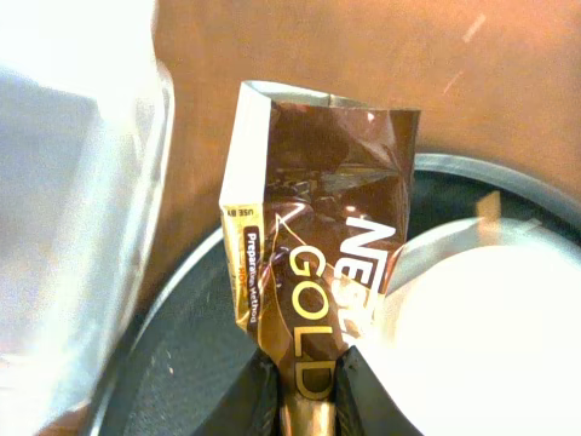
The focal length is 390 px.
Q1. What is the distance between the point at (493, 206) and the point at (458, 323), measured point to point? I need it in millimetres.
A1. 132 mm

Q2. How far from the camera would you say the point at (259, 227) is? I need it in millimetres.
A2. 87 mm

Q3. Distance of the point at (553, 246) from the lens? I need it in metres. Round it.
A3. 0.24 m

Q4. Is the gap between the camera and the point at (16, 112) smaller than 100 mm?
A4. nope

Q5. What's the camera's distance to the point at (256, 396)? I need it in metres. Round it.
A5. 0.07 m

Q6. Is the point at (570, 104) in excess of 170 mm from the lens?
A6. yep

